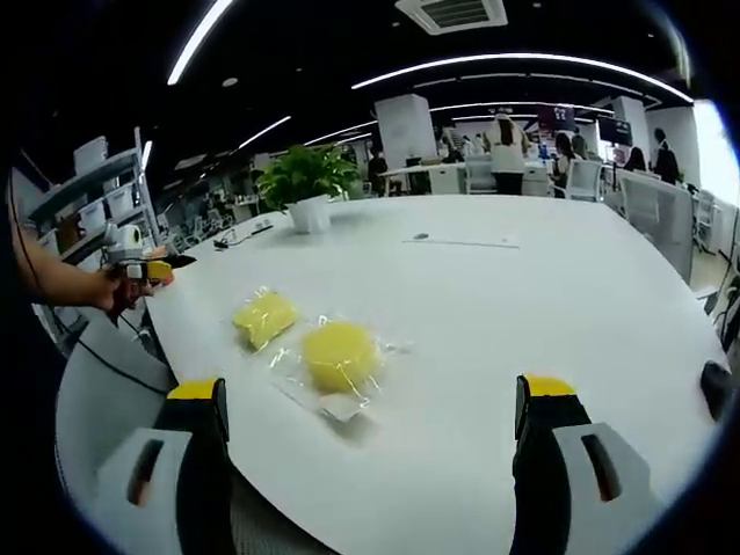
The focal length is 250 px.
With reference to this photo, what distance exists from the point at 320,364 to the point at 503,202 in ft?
3.005

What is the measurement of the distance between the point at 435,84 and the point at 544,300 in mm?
5428

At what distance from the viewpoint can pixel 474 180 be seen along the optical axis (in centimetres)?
279.1

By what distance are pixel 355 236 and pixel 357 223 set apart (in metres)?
0.177

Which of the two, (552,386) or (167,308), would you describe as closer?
(552,386)

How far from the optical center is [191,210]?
463.0cm

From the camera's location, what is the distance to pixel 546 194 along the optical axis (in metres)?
2.162

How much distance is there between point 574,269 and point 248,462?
1.825 feet

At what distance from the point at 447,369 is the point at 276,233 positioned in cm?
100.3

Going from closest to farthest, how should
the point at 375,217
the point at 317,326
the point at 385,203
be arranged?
1. the point at 317,326
2. the point at 375,217
3. the point at 385,203

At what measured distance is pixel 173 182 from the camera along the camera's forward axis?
417.6 centimetres

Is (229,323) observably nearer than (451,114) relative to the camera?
Yes

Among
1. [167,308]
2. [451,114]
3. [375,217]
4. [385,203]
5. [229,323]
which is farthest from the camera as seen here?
[451,114]

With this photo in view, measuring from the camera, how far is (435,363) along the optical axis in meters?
0.251

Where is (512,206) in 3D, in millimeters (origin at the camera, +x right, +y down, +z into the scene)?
(511, -253, 747)

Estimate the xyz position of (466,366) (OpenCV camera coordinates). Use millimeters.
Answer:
(103, 96, 234)

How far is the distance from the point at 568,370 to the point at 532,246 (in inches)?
13.77

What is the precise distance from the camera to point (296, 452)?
0.176 metres

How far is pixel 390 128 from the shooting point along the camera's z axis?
4.623 metres

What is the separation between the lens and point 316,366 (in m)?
0.236

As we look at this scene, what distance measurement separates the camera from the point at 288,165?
2.400 feet

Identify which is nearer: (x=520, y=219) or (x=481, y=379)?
(x=481, y=379)

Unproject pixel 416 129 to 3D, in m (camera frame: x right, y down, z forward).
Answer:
(0.979, -3.104, 4.377)
